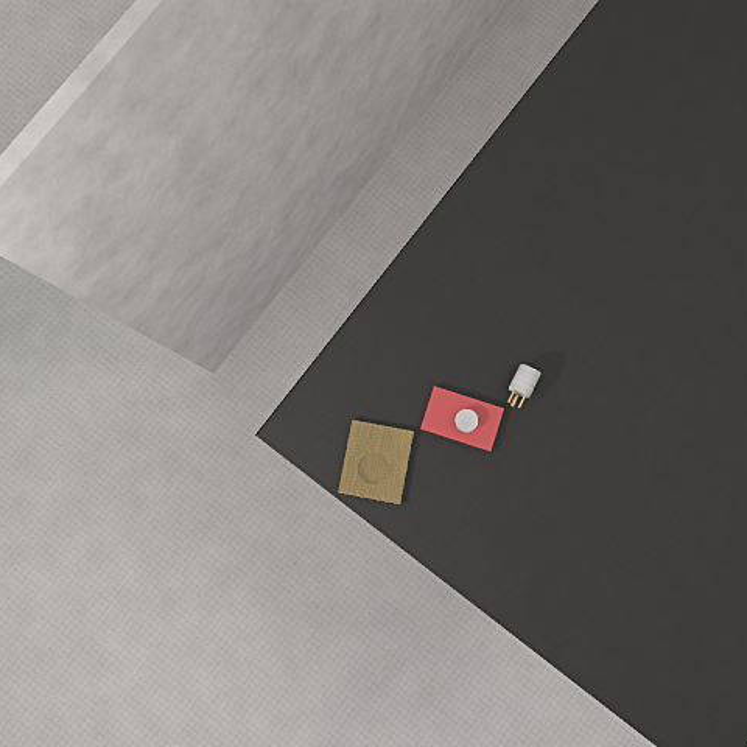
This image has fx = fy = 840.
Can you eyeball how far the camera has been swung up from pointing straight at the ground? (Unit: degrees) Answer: 7
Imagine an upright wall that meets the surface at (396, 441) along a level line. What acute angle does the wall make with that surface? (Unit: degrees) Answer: 90
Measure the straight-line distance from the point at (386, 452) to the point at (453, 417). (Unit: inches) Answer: 3
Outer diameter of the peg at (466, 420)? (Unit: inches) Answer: 1
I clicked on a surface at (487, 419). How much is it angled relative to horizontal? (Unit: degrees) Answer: 0
